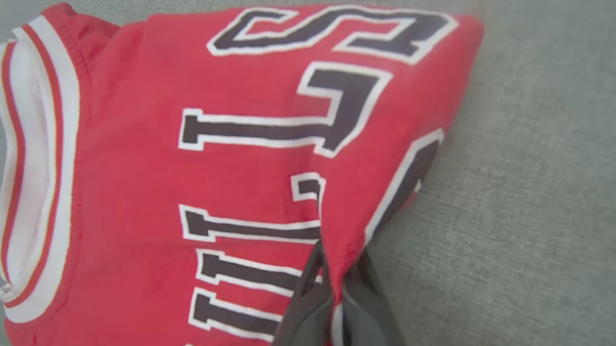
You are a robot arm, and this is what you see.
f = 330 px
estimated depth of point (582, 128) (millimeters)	91
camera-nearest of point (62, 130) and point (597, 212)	point (597, 212)
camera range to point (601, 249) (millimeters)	81
